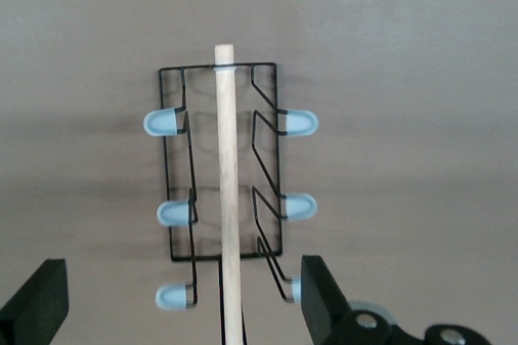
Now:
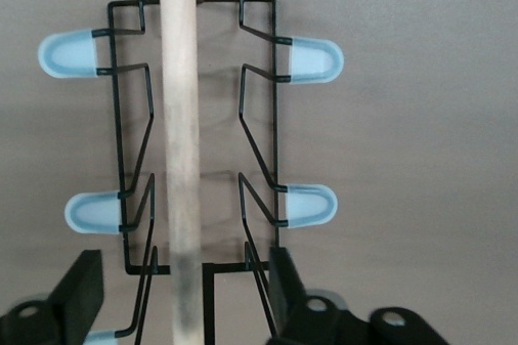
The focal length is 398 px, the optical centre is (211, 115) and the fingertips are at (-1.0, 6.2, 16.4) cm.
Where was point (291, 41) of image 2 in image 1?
[286, 112]
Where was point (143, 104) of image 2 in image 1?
[183, 139]
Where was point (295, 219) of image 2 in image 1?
[291, 215]
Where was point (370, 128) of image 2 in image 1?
[344, 152]
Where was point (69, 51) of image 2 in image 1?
[161, 121]
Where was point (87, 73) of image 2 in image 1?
[171, 132]
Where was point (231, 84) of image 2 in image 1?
[246, 123]
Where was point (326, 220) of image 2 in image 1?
[310, 216]
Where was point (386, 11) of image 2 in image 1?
[354, 70]
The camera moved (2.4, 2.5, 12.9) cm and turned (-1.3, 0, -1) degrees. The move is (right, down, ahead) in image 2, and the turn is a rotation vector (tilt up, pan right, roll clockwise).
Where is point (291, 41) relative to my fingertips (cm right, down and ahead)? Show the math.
Same point in image 1: (286, 112)
Lens distortion: small
With the camera's turn undone = (286, 112) rotated by (1.3, 0, 1) degrees = (286, 104)
Parallax in y = 104 - 41 = 63 px
Pixels from centre = 104 - 115 = -11 px
Depth = (focal length · move down - pixels from centre · move ahead) / parallax = (398 · 2.5 - (-11) · 12.9) / 63 = (995 - (-141.9)) / 63 = 1136.9 / 63 = 18.0 cm
Right of the camera = (x - centre x) · depth / focal length = (291 - 211) · 18.0 / 398 = 3.6 cm
Down from the camera = (y - centre y) · depth / focal length = (41 - 115) · 18.0 / 398 = -3.3 cm
Offset = (right, down, depth) - fingertips = (3.6, -3.3, 18.0) - (-1.0, 6.2, 16.4) = (4.6, -9.5, 1.6) cm
If I closed now, would that point be between the fingertips? no
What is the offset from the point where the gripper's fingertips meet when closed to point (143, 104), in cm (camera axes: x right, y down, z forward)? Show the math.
Same point in image 1: (183, 139)
Lens distortion: small
With the camera's turn undone = (183, 139) rotated by (1.3, 0, 1) degrees = (183, 129)
Parallax in x = 183 - 143 = 40 px
Pixels from centre = 183 - 211 = -28 px
Depth = (focal length · move right - pixels from centre · move ahead) / parallax = (398 · 2.4 - (-28) · 12.9) / 40 = (955.2 - (-361.2)) / 40 = 1316.4 / 40 = 32.9 cm
Right of the camera = (x - centre x) · depth / focal length = (143 - 211) · 32.9 / 398 = -5.6 cm
Down from the camera = (y - centre y) · depth / focal length = (104 - 115) · 32.9 / 398 = -0.9 cm
Offset = (right, down, depth) - fingertips = (-5.6, -0.9, 32.9) - (-1.0, 6.2, 16.4) = (-4.6, -7.1, 16.5) cm
If I closed now, would that point be between the fingertips? no
